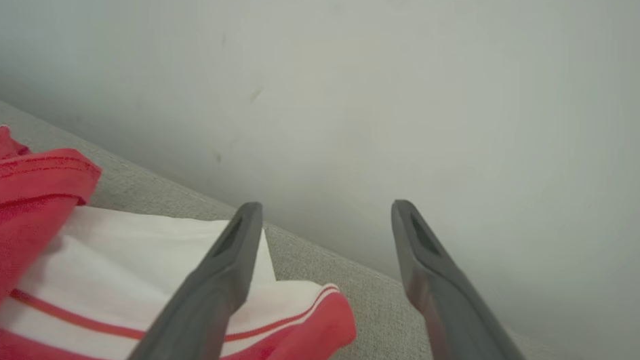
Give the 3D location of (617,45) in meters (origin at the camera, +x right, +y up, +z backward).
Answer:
(0.189, 0.086, -0.200)

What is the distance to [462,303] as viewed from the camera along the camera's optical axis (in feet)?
0.232

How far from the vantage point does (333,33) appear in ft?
0.851

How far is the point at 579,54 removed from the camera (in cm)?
21.0

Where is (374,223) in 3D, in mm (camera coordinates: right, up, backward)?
(59, -46, -352)

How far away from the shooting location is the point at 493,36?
0.732 feet

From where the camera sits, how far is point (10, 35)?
1.226 ft

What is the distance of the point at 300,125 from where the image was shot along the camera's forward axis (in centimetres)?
31.5

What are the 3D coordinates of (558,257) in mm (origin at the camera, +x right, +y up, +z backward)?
(228, -73, -298)

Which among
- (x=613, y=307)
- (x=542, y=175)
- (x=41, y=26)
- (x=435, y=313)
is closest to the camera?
(x=435, y=313)

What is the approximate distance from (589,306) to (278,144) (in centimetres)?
36.3

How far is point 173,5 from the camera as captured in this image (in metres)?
0.291

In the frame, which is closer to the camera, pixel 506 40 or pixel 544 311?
pixel 506 40

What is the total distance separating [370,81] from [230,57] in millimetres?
125

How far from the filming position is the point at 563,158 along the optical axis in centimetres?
24.9

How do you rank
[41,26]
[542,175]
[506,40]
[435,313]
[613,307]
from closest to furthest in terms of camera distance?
[435,313] → [506,40] → [542,175] → [613,307] → [41,26]

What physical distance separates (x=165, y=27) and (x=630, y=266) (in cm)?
47.1

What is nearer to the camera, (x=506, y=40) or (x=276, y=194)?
(x=506, y=40)

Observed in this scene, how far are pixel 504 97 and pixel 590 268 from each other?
0.195 metres

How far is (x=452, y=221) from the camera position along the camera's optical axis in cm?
31.7

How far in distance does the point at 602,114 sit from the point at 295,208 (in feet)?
0.942

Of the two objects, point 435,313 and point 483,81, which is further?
point 483,81

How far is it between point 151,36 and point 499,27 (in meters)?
0.290
